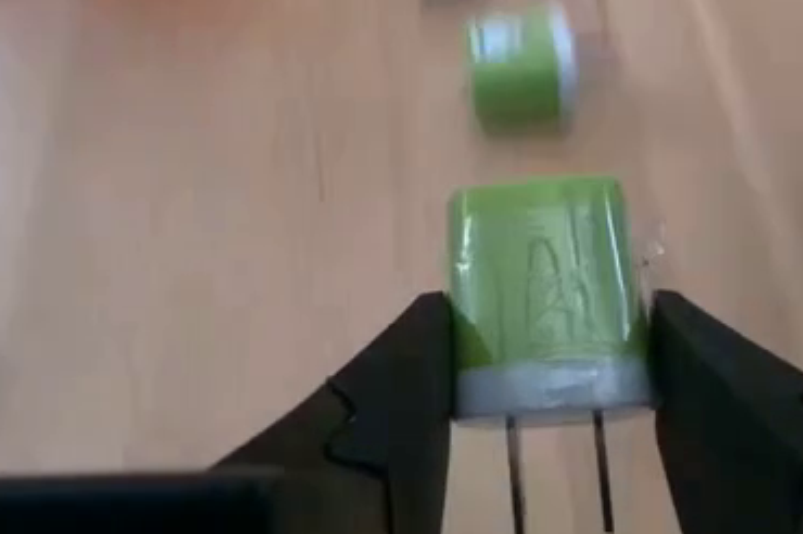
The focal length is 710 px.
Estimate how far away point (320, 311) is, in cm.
24.4
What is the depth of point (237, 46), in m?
0.305
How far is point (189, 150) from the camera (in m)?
0.281
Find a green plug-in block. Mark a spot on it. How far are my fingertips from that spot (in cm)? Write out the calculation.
Where the fingertips would meet: at (557, 325), depth ≈ 10.9 cm
Green plug-in block: at (543, 274), depth ≈ 9.9 cm
Ahead = object depth − fingertip depth = 9.9 − 10.9 = -1.0 cm
Right of the fingertips ≈ -0.3 cm
Down from the fingertips ≈ -0.9 cm
Distance = √(ahead² + right² + down²) = √((-1.0)² + (-0.3)² + (-0.9)²) = 1.4 cm
